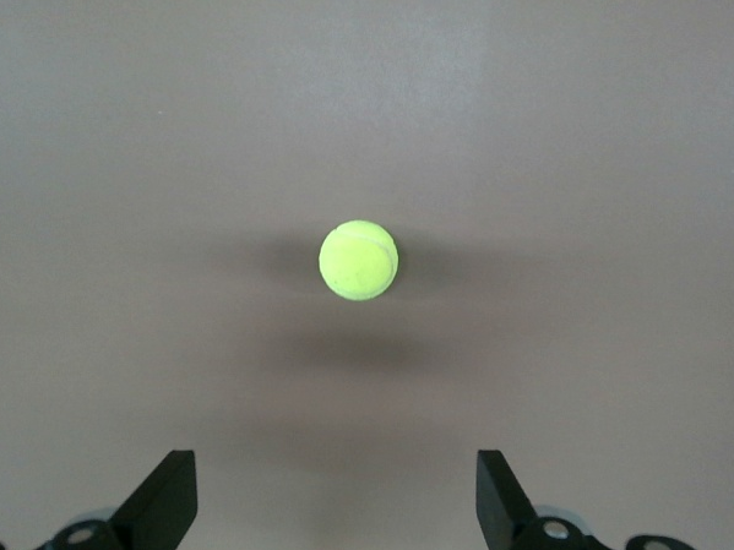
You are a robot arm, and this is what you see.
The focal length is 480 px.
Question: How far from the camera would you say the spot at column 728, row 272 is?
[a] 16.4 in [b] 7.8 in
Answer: [a] 16.4 in

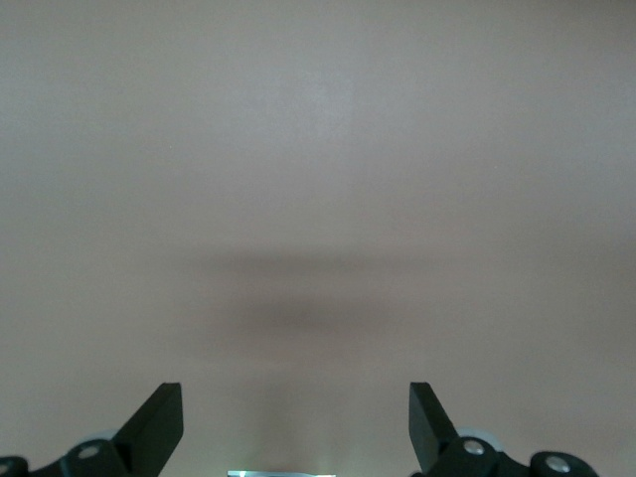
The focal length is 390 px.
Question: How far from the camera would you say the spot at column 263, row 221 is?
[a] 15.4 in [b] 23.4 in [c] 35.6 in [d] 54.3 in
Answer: [b] 23.4 in

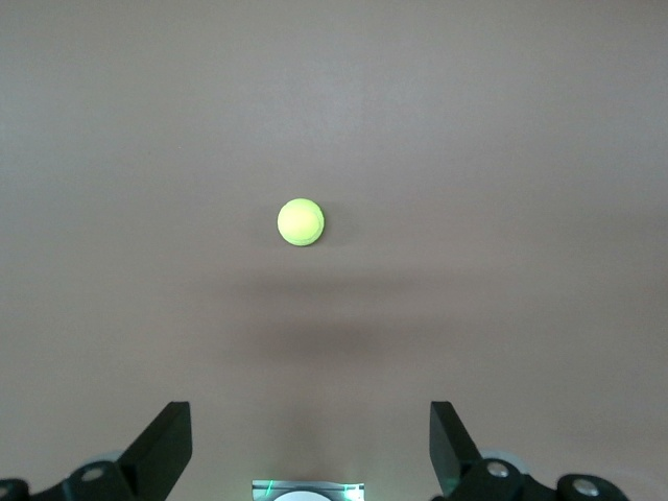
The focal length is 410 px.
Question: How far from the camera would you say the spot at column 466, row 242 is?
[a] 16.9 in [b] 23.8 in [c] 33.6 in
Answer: [b] 23.8 in

